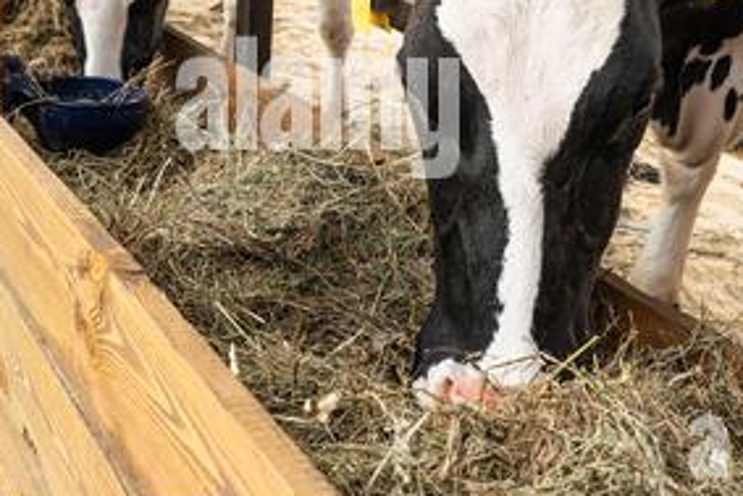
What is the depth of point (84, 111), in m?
2.77
